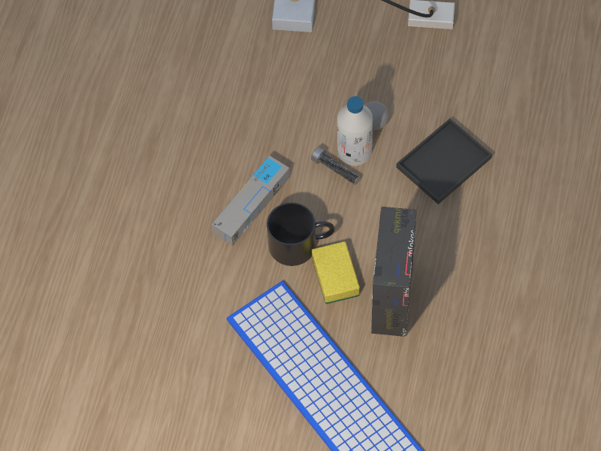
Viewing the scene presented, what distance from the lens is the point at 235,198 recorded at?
11.436ft

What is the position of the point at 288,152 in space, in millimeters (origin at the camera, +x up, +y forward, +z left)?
(144, 3577, 23)

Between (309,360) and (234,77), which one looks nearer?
(309,360)

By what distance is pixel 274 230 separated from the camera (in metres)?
3.483

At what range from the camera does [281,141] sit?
3588 millimetres

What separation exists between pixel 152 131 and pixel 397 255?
64.3cm

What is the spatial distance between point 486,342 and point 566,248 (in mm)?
252

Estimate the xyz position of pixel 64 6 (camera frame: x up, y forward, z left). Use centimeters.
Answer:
(45.2, 375.4, 48.7)

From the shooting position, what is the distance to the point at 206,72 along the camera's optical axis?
12.038 feet

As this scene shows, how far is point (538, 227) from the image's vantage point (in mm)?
3485

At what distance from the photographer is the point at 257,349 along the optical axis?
3360 mm

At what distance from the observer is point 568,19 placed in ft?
12.176

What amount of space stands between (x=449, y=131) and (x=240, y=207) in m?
0.450

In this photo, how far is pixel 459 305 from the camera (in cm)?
341.0

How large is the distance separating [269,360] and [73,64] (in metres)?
0.779

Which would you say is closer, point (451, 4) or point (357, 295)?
point (357, 295)

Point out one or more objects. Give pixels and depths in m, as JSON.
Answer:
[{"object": "sponge", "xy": [335, 272], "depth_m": 3.409}, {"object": "bolt", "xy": [333, 165], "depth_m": 3.533}]
